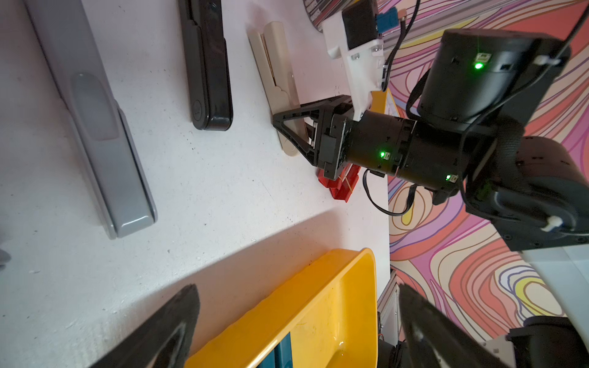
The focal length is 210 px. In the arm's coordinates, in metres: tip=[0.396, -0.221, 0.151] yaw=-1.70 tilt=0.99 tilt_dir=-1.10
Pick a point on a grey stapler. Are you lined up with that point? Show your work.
Grey stapler: pixel (102, 128)
Where the gripper would land, going straight down: (175, 245)
Gap right in the image ≈ -0.053 m
Gap up in the image ≈ 0.081 m
Image right, in the arm's axes = (cos(yaw), sin(yaw)) = (cos(-1.70), sin(-1.70)) = (-0.129, -0.992)
Image up, in the arm's axes = (-sin(yaw), cos(yaw)) = (0.992, -0.129)
Move = gap right * image right + gap up * image up = -0.053 * (-0.129, -0.992) + 0.081 * (0.992, -0.129) = (0.087, 0.042) m
New position = tip + move = (0.396, -0.221) + (0.087, 0.042) = (0.483, -0.179) m
Distance to move = sqrt(0.087^2 + 0.042^2) = 0.097 m
Lined up (within 0.02 m)? 0.097 >= 0.02, so no
